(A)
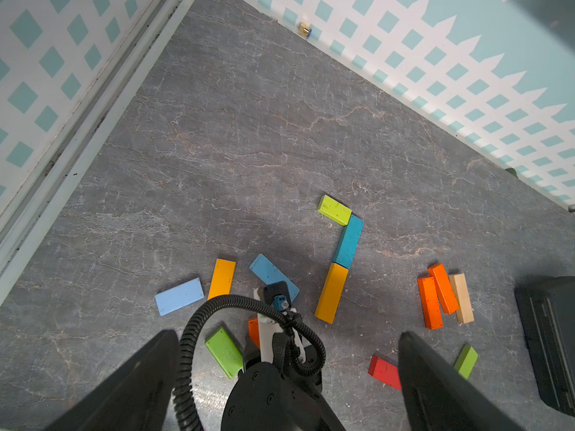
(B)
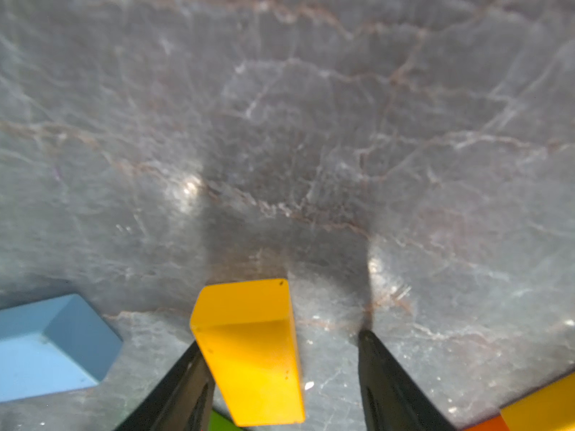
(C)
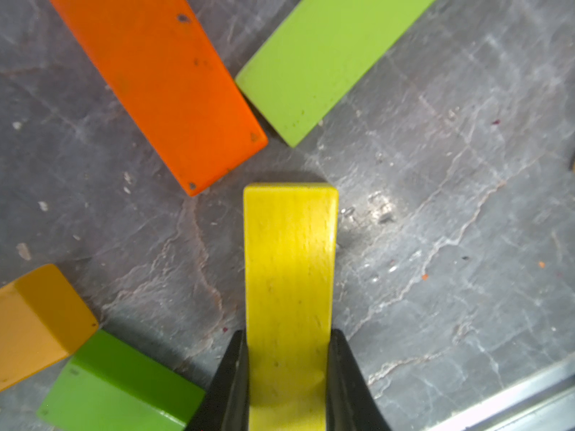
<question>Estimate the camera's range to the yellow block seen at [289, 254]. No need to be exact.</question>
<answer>Around 8 centimeters.</answer>
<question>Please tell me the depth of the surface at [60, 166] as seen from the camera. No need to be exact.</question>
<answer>It's about 8 centimeters away.</answer>
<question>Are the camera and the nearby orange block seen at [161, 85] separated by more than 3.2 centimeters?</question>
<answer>Yep</answer>
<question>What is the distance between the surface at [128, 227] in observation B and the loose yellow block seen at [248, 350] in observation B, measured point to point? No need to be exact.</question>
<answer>Looks like 5 centimeters.</answer>
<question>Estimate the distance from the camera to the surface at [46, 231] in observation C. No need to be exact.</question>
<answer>Looks like 8 centimeters.</answer>
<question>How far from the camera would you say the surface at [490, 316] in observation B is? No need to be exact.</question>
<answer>The surface at [490, 316] in observation B sits about 9 centimeters away.</answer>
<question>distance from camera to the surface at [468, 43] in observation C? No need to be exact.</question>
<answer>About 8 centimeters from the camera.</answer>
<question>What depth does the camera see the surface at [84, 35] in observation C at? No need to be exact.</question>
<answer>It's roughly 6 centimeters from the lens.</answer>
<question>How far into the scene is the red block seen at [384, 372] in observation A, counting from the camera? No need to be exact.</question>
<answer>Maybe 42 centimeters.</answer>
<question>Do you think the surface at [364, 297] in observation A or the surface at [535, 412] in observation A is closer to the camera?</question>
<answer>That's the surface at [364, 297] in observation A.</answer>
